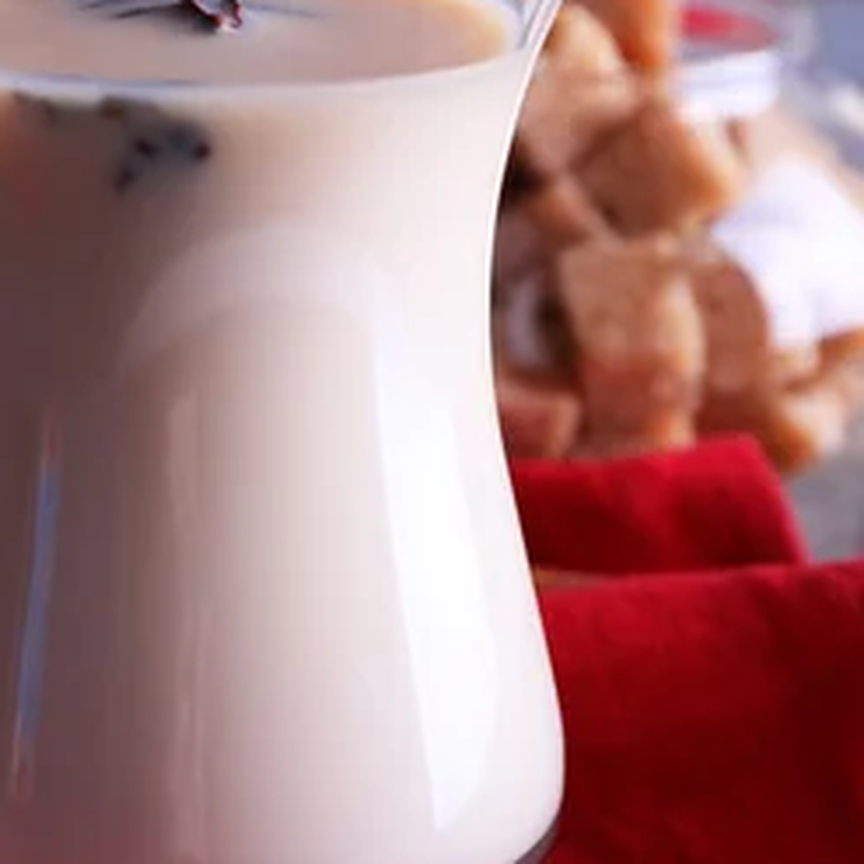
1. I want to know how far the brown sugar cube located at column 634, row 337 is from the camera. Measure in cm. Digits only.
41.8
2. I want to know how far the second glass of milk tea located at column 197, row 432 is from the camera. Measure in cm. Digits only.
29.5
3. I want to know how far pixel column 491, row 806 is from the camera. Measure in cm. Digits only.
30.6
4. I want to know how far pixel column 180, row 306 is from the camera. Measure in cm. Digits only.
29.3
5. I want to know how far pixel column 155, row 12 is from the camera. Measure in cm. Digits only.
29.2
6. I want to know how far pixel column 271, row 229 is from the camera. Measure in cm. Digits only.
29.2
